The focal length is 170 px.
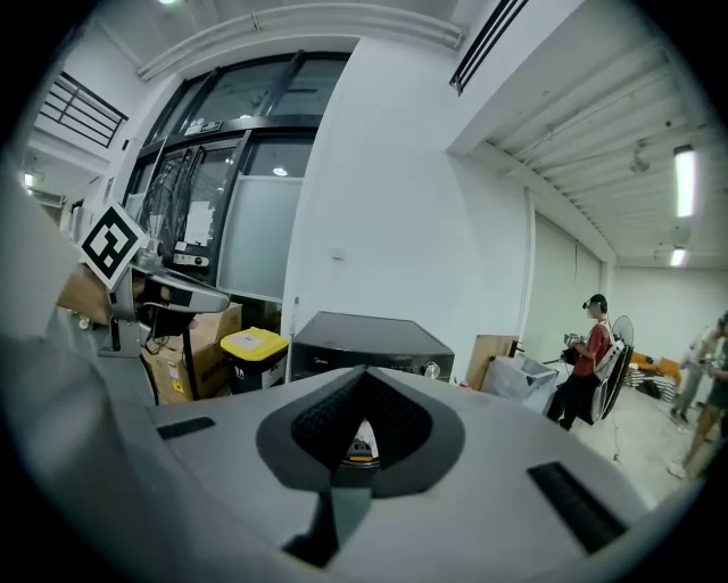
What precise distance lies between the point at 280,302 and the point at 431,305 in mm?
1395

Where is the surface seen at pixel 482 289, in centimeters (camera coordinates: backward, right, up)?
(-140.2, 105.1, -4.6)

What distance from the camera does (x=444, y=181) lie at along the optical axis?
131.1 cm

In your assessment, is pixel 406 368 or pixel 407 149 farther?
pixel 407 149

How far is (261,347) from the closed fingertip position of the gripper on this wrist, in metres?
1.144

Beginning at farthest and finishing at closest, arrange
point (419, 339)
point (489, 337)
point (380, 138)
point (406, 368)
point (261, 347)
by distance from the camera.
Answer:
point (489, 337) > point (380, 138) > point (261, 347) > point (419, 339) > point (406, 368)

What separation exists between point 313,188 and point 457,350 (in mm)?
1846

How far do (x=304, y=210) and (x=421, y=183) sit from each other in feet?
3.200

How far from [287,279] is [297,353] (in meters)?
0.825

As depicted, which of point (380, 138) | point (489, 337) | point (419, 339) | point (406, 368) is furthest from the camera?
point (489, 337)

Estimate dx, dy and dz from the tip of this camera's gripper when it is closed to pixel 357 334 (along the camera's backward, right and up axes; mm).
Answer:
(-598, -33, -154)

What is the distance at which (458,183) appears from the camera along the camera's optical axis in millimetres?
1326

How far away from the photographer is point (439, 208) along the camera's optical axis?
131.9 centimetres

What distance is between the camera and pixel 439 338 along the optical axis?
1382 millimetres

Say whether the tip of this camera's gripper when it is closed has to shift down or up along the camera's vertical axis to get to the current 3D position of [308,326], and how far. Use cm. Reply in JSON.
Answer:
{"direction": "down", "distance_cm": 12.4}

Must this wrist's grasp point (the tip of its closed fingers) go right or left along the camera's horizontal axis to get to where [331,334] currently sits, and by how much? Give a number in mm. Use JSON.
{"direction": "left", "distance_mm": 134}

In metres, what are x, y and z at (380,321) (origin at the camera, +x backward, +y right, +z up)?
(-0.954, 0.074, -0.207)

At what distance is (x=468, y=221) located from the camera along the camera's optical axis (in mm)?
1352

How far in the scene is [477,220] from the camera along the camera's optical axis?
4.466 feet

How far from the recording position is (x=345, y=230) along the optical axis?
1.263m

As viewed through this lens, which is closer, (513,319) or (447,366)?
(447,366)

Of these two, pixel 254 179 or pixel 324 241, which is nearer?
pixel 324 241

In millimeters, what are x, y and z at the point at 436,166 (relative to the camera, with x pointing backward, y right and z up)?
(-1296, 609, 1044)

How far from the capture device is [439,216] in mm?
1322

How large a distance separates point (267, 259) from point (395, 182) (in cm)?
135.5

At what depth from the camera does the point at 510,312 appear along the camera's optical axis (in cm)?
145.9

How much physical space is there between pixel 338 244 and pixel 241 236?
1111 millimetres
